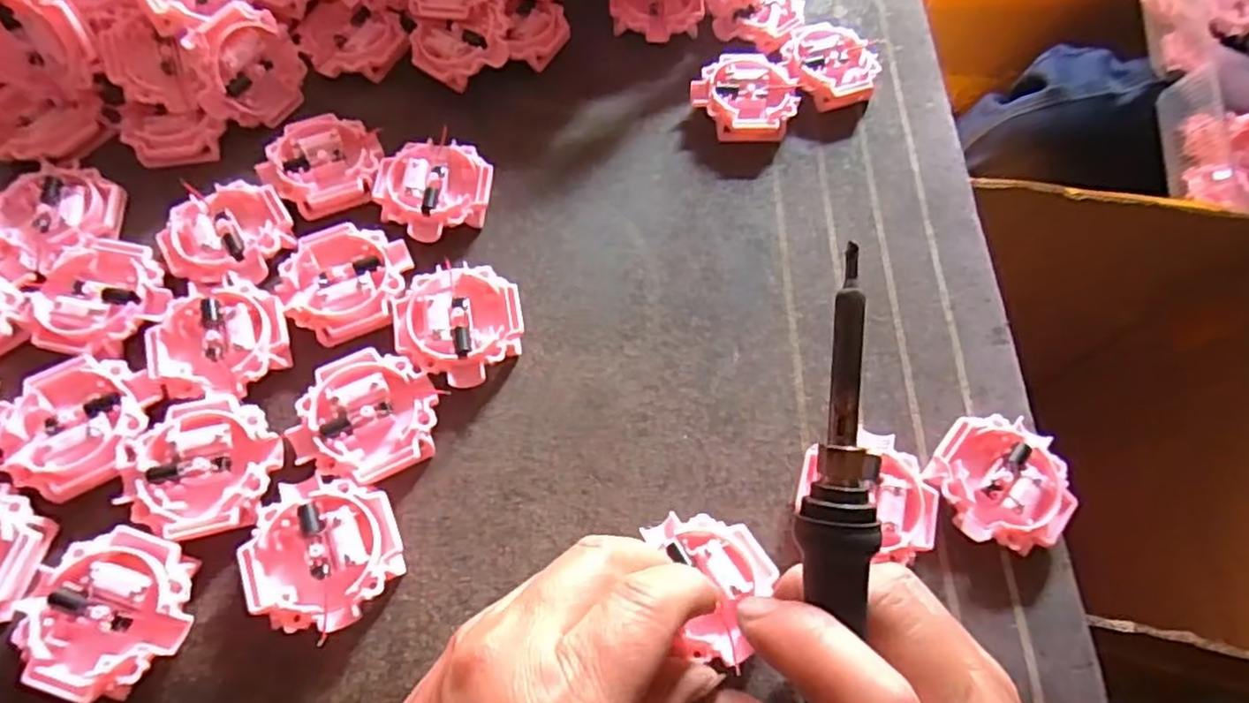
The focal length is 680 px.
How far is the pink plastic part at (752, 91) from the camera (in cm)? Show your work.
Opposite edges: (689, 97), (801, 97)
Real size ≈ 5.9 cm
Size in pixels = 801 - 689 = 112 px
Distance = focal length * real size / size in pixels = 680 * 5.9 / 112 = 35.8 cm
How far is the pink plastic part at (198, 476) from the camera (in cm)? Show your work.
Opposite edges: (118, 465), (283, 465)
Real size ≈ 6.2 cm
Size in pixels = 283 - 118 = 165 px
Distance = focal length * real size / size in pixels = 680 * 6.2 / 165 = 25.6 cm
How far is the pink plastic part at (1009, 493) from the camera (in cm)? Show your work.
Opposite edges: (922, 475), (1068, 475)
Real size ≈ 5.9 cm
Size in pixels = 1068 - 922 = 146 px
Distance = focal length * real size / size in pixels = 680 * 5.9 / 146 = 27.5 cm
